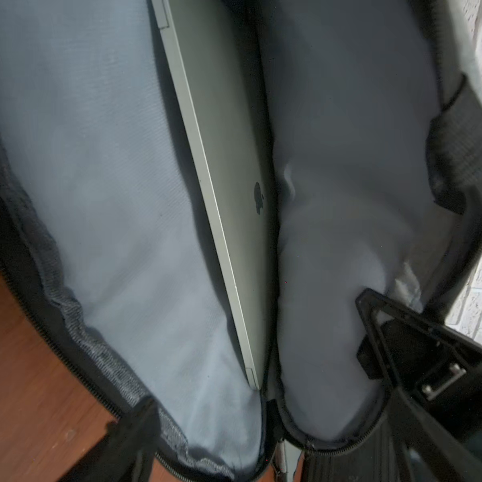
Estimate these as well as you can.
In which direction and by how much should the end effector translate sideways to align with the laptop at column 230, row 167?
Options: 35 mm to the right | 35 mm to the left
35 mm to the left
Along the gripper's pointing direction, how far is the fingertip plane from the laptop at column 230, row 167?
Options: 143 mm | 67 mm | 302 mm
143 mm
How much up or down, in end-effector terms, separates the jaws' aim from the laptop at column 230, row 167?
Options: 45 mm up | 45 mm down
45 mm up
